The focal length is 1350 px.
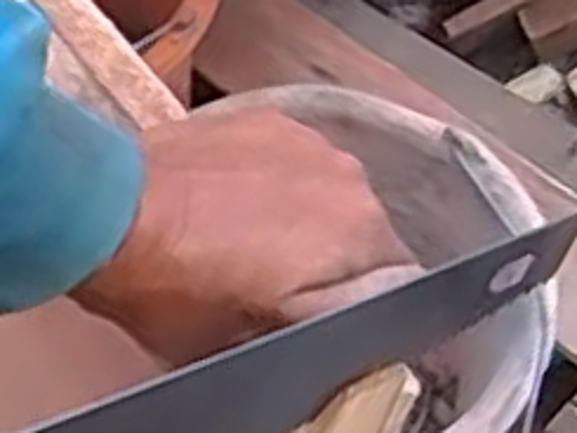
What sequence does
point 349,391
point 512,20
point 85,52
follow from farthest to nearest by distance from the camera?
point 512,20, point 85,52, point 349,391

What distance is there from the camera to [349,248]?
399 millimetres

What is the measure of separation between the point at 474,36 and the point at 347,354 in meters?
0.62

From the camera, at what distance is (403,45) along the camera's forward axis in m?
0.97

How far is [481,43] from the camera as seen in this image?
3.190 feet

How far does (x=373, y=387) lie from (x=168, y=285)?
2.72 inches

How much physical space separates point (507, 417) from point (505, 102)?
1.105 ft

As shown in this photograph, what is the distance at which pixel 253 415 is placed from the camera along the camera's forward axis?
1.207ft

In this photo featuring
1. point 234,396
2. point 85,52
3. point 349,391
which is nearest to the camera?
point 234,396

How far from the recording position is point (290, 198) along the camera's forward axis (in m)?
0.41

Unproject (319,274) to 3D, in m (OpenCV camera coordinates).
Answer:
(0.009, 0.017, 0.392)

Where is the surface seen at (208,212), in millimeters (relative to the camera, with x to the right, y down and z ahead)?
(-23, -1, 404)

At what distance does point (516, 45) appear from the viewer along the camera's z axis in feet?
3.19

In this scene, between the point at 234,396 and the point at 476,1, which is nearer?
the point at 234,396

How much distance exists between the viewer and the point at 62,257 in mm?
381

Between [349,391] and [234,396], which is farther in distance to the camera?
[349,391]

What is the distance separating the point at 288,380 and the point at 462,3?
2.170ft

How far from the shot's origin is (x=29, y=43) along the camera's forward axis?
36.3 cm

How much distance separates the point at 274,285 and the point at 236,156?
0.06 m

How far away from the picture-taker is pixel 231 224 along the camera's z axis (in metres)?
0.40

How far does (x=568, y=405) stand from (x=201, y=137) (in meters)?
0.42

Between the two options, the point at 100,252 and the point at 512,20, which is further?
the point at 512,20

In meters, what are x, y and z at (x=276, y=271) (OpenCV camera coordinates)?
(-0.003, 0.016, 0.389)
